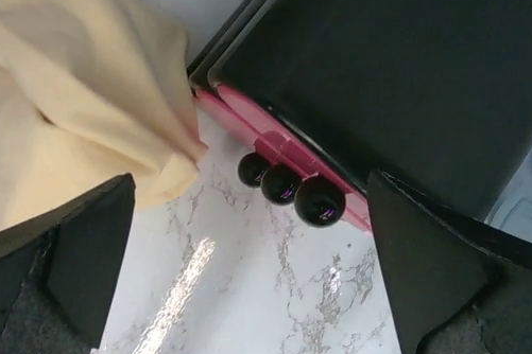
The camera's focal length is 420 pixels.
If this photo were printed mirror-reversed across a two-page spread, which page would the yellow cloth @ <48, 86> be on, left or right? right
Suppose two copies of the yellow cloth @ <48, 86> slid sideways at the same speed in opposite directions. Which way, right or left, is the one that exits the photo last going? right
